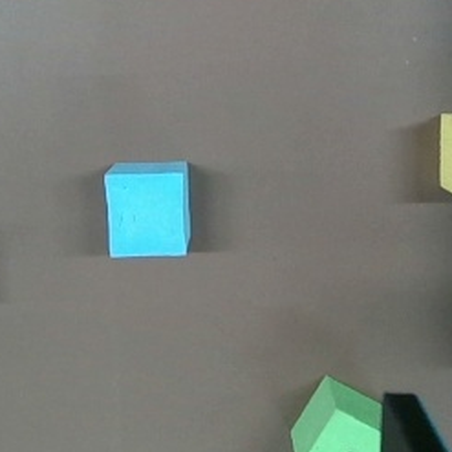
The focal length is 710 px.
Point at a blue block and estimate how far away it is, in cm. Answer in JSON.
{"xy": [145, 193], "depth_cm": 52.4}
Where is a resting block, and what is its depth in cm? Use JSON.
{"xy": [337, 427], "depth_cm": 54.7}
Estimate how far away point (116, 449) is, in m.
0.613
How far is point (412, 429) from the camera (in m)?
0.130
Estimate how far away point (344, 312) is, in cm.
59.6
